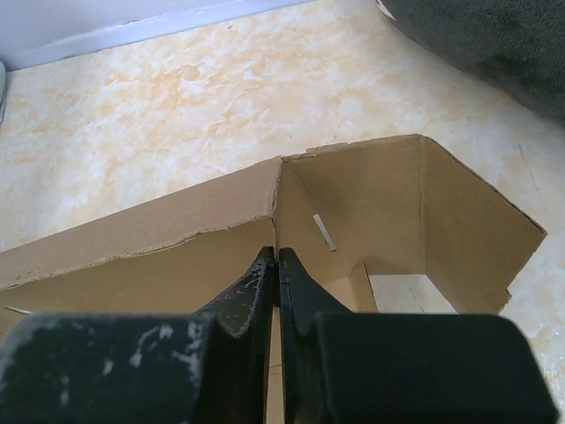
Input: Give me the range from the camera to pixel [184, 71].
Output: Approximately 47 centimetres.
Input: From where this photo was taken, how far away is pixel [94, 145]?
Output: Somewhere near 47 centimetres.
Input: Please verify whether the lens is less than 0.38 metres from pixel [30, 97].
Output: No
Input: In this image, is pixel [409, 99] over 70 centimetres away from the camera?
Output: No
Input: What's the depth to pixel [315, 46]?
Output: Around 41 centimetres.
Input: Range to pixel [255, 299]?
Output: Approximately 9 centimetres.
